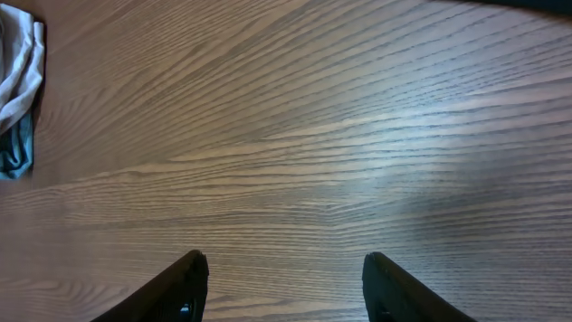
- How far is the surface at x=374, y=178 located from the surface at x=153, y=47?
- 30.7 cm
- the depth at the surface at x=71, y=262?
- 47.0 cm
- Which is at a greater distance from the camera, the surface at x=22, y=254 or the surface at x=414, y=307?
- the surface at x=22, y=254
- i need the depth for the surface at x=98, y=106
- 41.7 cm
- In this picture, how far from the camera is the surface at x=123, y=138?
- 39.4 cm
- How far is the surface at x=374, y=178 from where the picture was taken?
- 24.8 cm
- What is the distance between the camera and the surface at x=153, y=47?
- 36.1 cm
